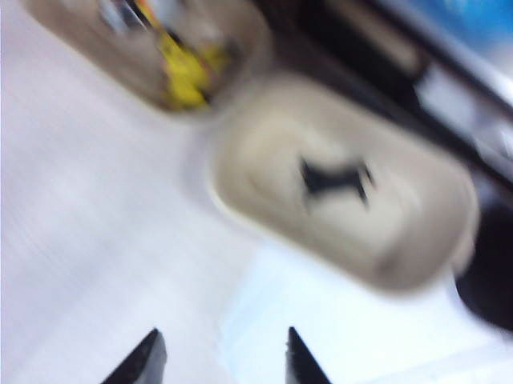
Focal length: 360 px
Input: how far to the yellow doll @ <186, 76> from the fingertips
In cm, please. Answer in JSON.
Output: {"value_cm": 23.1}
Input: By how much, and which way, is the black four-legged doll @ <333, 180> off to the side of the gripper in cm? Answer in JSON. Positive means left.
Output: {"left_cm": -6.2}
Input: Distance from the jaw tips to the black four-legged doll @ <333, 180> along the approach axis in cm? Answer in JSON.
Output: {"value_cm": 19.2}
